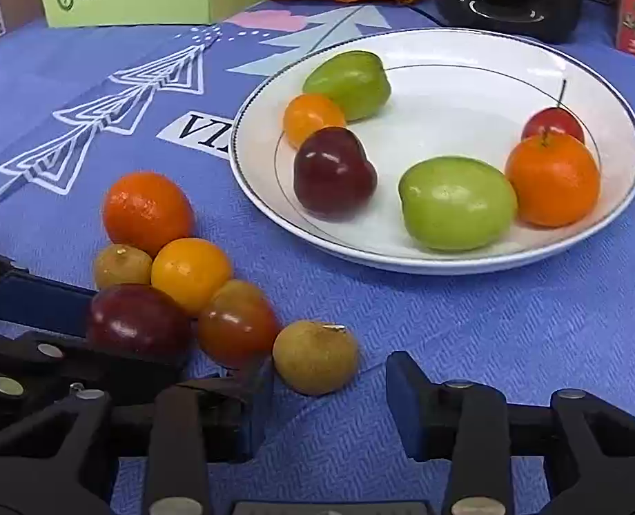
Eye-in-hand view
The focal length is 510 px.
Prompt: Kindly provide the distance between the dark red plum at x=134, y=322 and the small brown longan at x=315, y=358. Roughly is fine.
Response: The actual distance between the dark red plum at x=134, y=322 and the small brown longan at x=315, y=358 is close to 59 mm.

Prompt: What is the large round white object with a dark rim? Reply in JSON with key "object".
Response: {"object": "plate"}

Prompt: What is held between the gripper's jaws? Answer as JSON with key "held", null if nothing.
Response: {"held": null}

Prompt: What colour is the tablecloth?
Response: Blue

